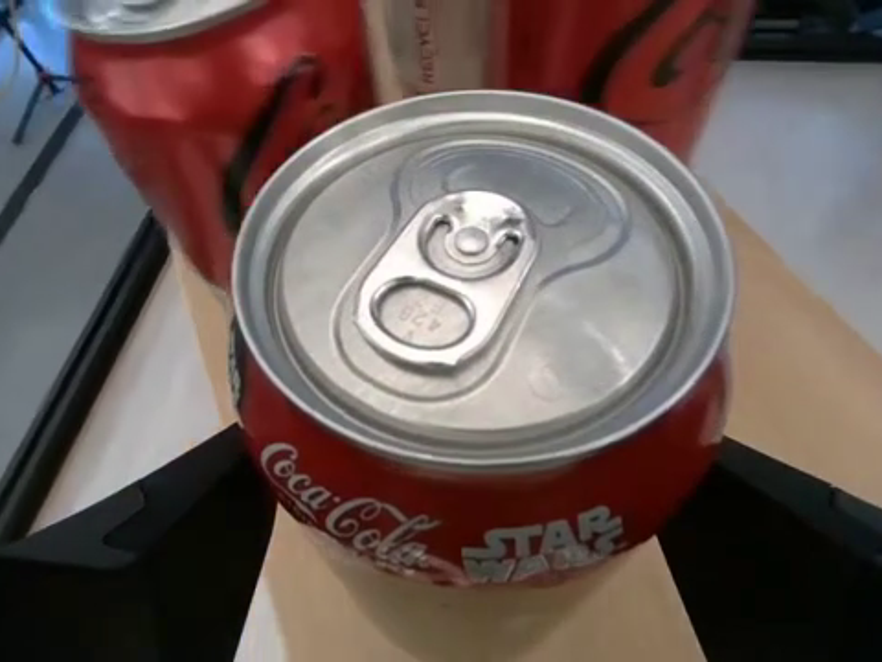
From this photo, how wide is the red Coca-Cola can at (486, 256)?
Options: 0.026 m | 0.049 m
0.049 m
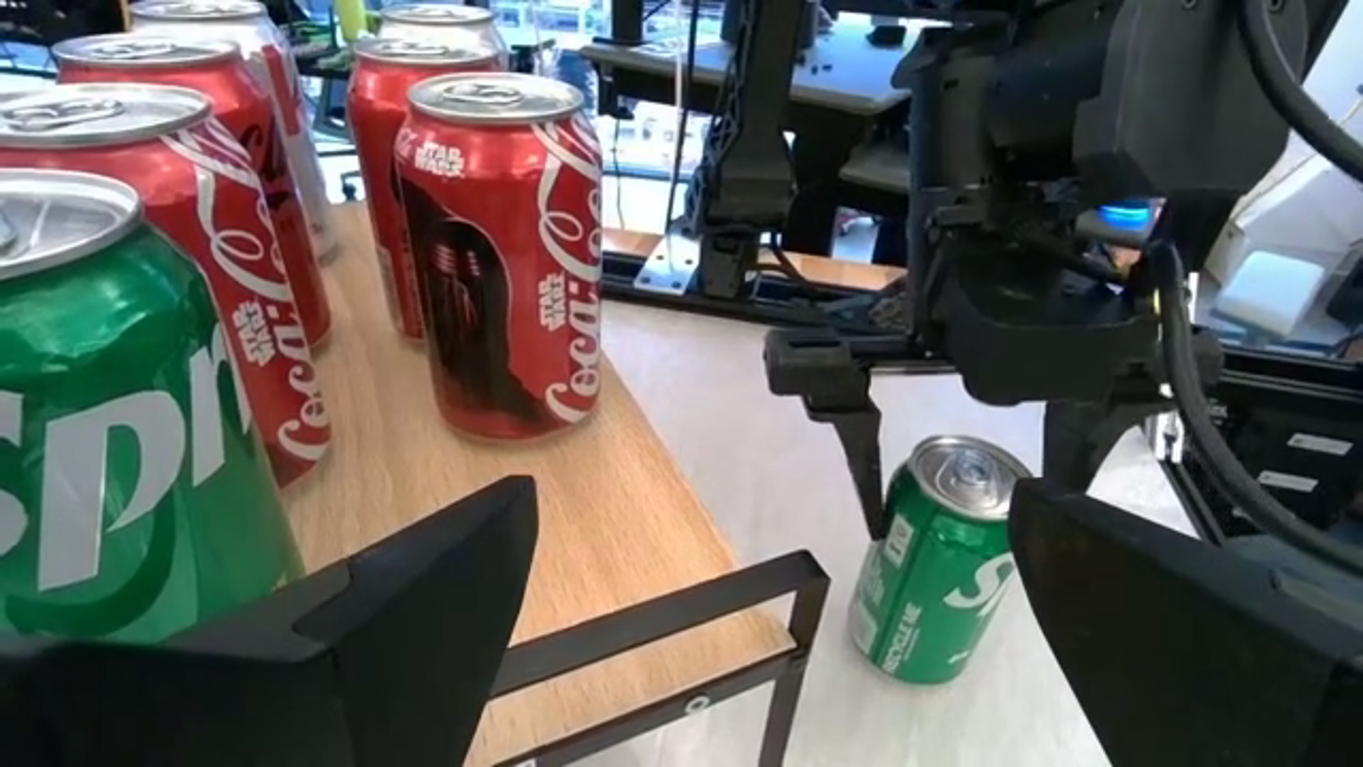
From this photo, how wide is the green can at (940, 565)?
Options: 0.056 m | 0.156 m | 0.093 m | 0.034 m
0.056 m
